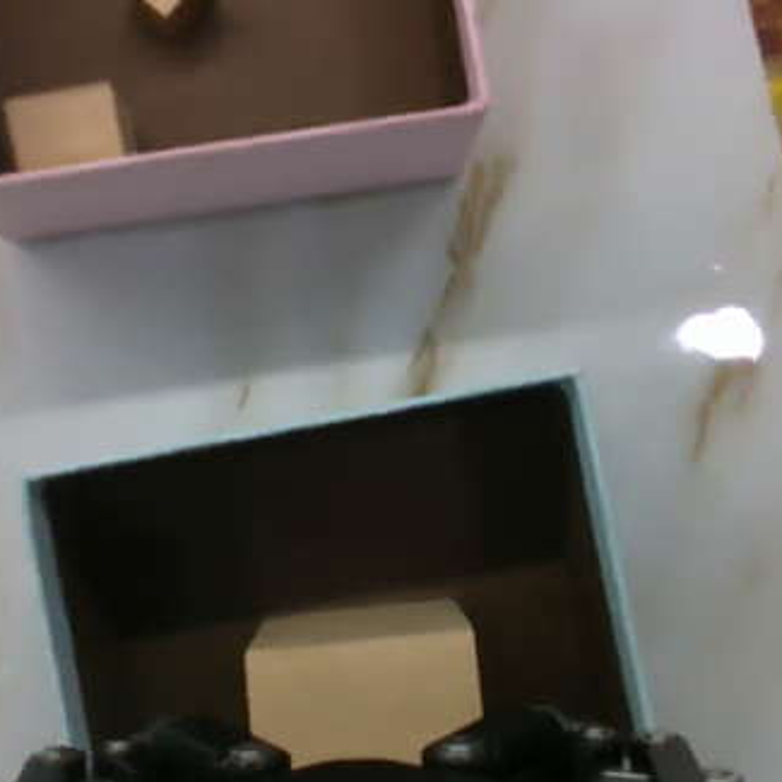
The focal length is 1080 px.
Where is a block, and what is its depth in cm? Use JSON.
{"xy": [359, 672], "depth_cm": 27.7}
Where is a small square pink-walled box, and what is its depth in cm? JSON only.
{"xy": [386, 152], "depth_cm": 30.2}
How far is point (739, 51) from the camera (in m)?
0.35
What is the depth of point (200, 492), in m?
0.34
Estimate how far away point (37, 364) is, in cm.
34.1
